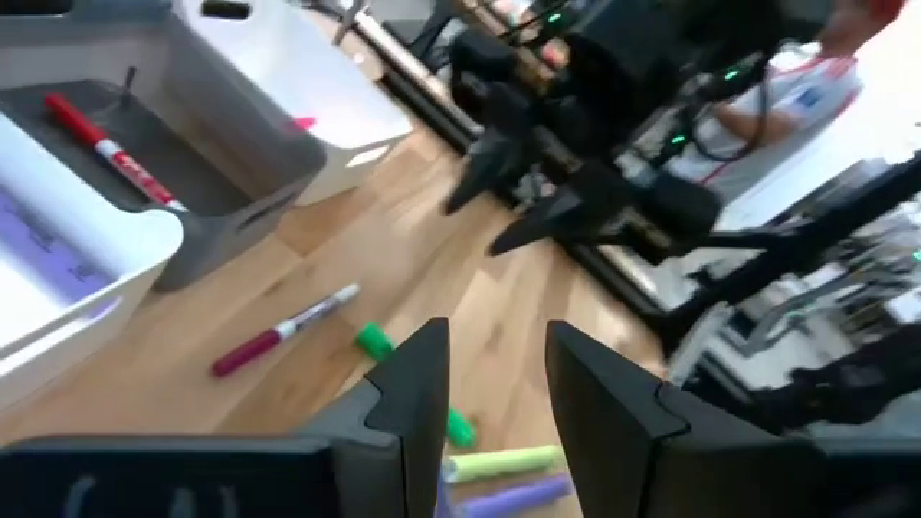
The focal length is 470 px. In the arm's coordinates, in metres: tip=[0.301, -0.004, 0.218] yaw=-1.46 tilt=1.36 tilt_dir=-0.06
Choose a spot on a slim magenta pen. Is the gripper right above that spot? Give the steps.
Slim magenta pen: at (281, 334)
Going straight down, the gripper lands: below the picture
Offset right in the picture ≈ -0.015 m
Offset up in the picture ≈ 0.154 m
Picture right, in the arm's axes = (cos(yaw), sin(yaw)) = (cos(-1.46), sin(-1.46)) = (0.111, -0.994)
Picture up, in the arm's axes = (-sin(yaw), cos(yaw)) = (0.994, 0.111)
Move = offset right · picture right + offset up · picture up = -0.015 · (0.111, -0.994) + 0.154 · (0.994, 0.111) = (0.151, 0.032) m
Goal = tip + move = (0.301, -0.004) + (0.151, 0.032) = (0.452, 0.028) m
Length of the move = √(0.151² + 0.032²) = 0.154 m
Lined up (within 0.02 m)? 0.154 ≥ 0.02, so no
